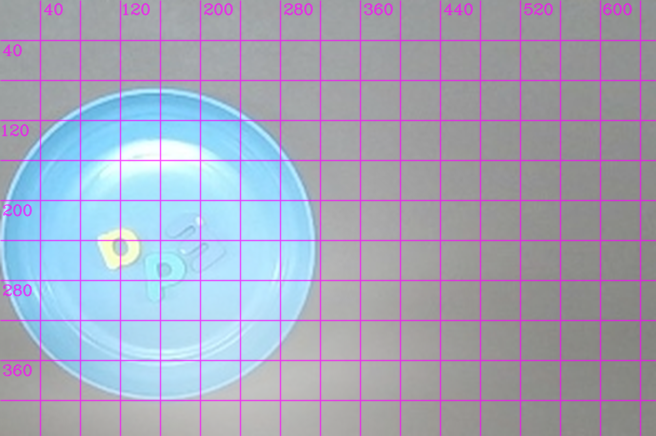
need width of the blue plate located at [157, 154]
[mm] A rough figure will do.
Maybe 199 mm.

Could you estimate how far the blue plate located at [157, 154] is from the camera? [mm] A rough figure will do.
About 540 mm.

